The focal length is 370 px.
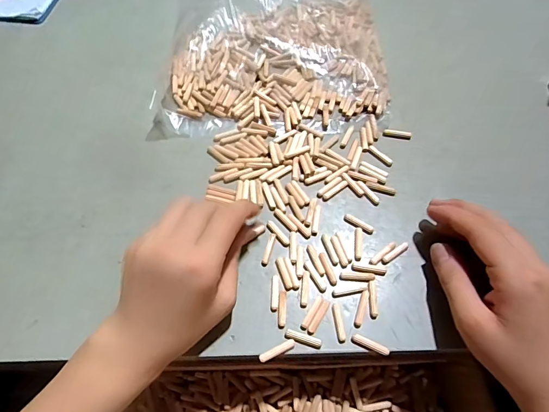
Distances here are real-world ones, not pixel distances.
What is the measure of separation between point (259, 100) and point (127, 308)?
0.857 ft

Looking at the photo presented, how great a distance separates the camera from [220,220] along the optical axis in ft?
0.893

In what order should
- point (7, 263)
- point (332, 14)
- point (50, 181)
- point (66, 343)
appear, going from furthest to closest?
point (332, 14) > point (50, 181) > point (7, 263) > point (66, 343)

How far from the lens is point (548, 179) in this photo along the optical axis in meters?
0.399

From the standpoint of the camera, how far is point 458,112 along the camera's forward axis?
423 millimetres

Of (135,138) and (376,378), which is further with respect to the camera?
(135,138)

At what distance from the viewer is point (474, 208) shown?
308mm

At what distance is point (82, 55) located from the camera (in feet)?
1.548

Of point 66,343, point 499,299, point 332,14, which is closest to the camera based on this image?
point 499,299

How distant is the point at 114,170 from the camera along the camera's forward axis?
1.259 feet

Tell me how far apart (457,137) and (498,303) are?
212 mm

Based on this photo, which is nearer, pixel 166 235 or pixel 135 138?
pixel 166 235

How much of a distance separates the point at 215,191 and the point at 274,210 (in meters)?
0.062

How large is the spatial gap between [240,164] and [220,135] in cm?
4.6

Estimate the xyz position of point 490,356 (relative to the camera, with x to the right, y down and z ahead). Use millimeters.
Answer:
(150, 105, 259)

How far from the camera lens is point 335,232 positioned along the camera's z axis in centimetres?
34.6

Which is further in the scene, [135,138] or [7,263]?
[135,138]

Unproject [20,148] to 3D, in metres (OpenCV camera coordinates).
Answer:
(-0.269, -0.061, 0.394)

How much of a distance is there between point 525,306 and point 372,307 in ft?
0.350

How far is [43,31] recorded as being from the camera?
49.7cm

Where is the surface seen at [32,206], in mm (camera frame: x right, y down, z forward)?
(-235, 0, 362)

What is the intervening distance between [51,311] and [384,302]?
0.282 meters

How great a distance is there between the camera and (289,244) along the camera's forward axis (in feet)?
1.106
